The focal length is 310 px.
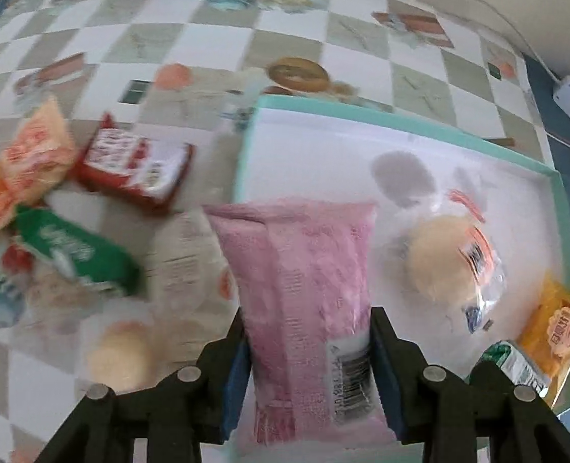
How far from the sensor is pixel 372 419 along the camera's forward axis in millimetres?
95

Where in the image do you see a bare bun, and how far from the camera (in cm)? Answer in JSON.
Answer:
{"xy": [118, 356], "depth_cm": 13.4}

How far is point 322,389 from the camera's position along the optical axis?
94 mm

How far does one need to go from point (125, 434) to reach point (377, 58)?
31.9cm

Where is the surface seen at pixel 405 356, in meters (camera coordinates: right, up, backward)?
(0.036, -0.038, -0.085)

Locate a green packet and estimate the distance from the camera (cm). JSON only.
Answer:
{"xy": [70, 252], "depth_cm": 13.9}

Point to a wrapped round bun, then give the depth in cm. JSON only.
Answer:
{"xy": [443, 273], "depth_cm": 16.5}

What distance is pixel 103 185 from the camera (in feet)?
0.565

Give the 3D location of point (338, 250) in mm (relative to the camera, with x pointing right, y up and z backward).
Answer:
(17, -6, -99)

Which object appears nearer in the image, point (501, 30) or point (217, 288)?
point (217, 288)

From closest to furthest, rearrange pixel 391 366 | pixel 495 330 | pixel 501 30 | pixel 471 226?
pixel 391 366
pixel 471 226
pixel 495 330
pixel 501 30

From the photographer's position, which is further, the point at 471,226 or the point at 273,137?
the point at 273,137

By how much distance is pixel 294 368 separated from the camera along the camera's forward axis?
95 mm

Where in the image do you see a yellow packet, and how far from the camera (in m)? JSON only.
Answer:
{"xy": [554, 334], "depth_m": 0.156}

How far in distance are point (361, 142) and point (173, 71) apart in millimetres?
163

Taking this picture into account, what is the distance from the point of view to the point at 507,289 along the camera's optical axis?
0.671ft

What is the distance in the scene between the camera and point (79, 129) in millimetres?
200

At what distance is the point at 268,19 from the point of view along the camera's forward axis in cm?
25.4

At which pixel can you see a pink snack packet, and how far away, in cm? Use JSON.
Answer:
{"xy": [305, 293], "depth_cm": 9.8}

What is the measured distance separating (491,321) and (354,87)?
0.724 feet

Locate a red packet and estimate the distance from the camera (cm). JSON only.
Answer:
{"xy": [131, 161], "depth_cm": 17.3}

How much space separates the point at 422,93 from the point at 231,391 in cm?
28.1

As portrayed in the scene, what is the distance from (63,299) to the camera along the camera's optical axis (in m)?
0.167
